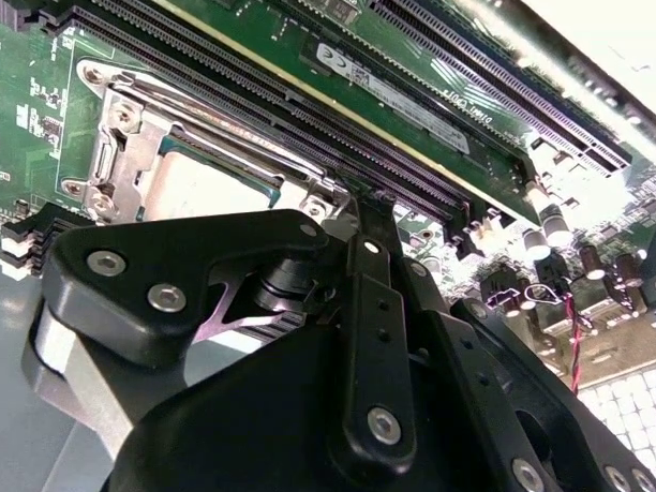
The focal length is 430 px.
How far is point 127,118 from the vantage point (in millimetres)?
133

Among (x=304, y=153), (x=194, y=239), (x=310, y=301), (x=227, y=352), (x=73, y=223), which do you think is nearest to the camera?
(x=194, y=239)

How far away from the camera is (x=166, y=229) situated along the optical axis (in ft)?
0.296

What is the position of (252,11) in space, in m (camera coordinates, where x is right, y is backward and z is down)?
(-0.017, -0.095, -0.053)

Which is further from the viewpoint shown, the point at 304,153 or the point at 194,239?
the point at 304,153

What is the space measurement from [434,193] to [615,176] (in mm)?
59

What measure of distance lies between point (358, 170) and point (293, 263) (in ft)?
0.157

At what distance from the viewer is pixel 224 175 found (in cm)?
14.5

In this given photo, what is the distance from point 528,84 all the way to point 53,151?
0.524ft

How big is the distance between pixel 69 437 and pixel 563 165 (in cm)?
21.6

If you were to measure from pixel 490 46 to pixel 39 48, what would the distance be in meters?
0.129

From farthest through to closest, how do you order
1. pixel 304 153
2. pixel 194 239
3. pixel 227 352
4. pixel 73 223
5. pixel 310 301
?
1. pixel 227 352
2. pixel 73 223
3. pixel 304 153
4. pixel 310 301
5. pixel 194 239

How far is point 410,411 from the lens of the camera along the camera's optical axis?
68mm

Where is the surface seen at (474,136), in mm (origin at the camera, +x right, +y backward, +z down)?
(43, -124, -32)

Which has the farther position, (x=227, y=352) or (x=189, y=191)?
(x=227, y=352)

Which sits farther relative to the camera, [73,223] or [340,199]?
[73,223]

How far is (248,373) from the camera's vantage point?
70 mm

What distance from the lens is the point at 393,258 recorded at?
5.12 inches

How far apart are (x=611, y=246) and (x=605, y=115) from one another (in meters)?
0.137

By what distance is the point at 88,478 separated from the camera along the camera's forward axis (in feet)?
0.565

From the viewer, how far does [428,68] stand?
0.383 ft

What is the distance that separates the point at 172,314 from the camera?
0.237ft

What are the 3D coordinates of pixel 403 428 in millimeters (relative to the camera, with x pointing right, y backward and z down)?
(11, -64, 28)
